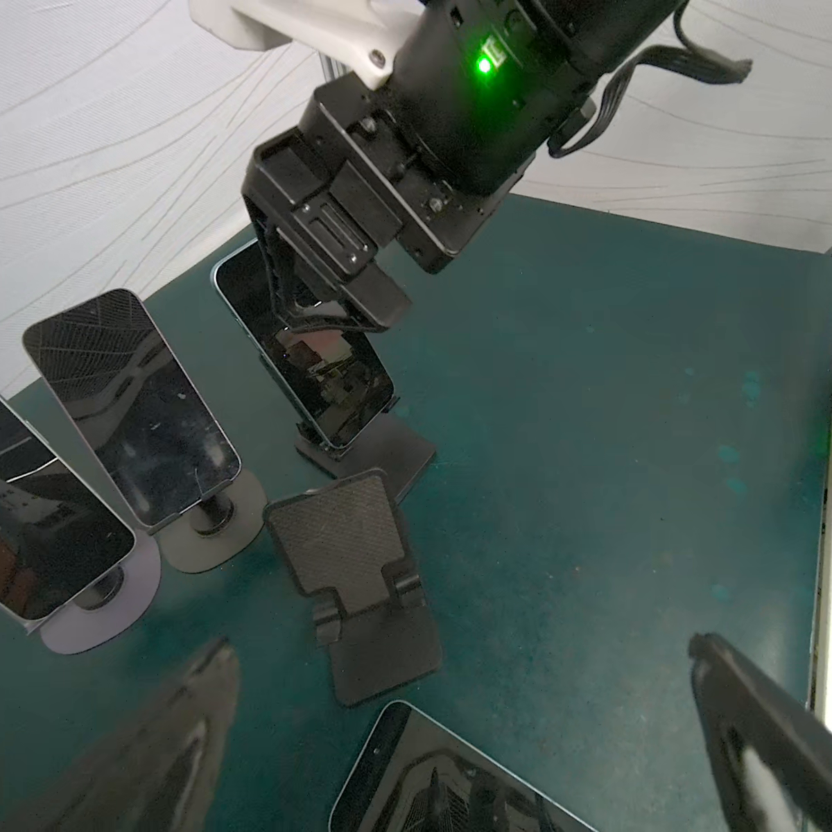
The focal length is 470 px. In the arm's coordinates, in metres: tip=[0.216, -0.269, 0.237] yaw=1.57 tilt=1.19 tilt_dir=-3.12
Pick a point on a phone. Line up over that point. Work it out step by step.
Phone: at (454, 778)
Spot straight below the gripper: (487, 777)
Gap right in the picture ≈ -0.018 m
Gap up in the picture ≈ 0.000 m
Picture right, in the arm's axes = (cos(yaw), sin(yaw)) = (cos(1.57), sin(1.57)) = (0.001, 1.000)
Picture up, in the arm's axes = (-sin(yaw), cos(yaw)) = (-1.000, 0.001)
Move = gap right × picture right + gap up × picture up = -0.018 × (0.001, 1.000) + 0.000 × (-1.000, 0.001) = (0.000, -0.018) m
New position = tip + move = (0.216, -0.269) + (0.000, -0.018) = (0.216, -0.287) m
Distance to move = √(0.000² + (-0.018)²) = 0.018 m
Lined up before the move (within 0.02 m)? 0.018 < 0.02, so yes
